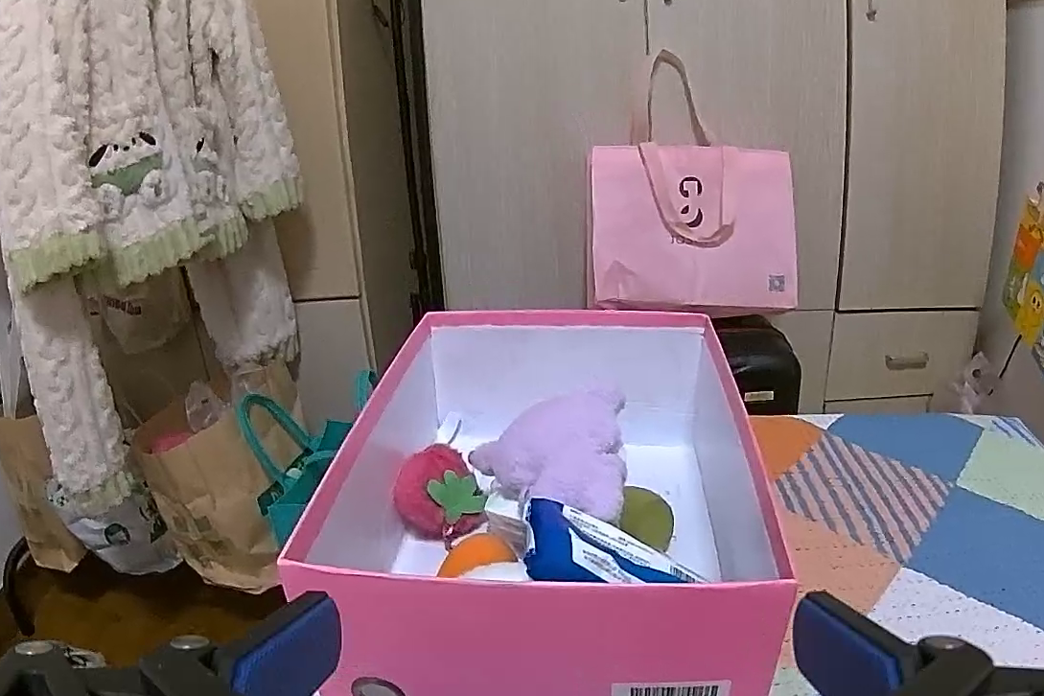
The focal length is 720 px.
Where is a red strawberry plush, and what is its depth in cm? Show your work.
Position in the image: (436, 495)
Edges: (399, 513), (473, 476)
Span in pixels = sqrt((473 - 399)^2 + (513 - 476)^2) = 83 px
True span: about 5.2 cm
Distance from the camera = focal length * true span / span in pixels = 720 * 5.2 / 83 = 45.1 cm
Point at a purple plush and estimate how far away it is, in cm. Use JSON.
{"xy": [559, 452], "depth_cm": 39.4}
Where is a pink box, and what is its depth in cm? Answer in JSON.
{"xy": [527, 668], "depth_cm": 28.0}
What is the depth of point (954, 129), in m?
1.086
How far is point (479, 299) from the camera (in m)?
1.202
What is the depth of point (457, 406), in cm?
54.5
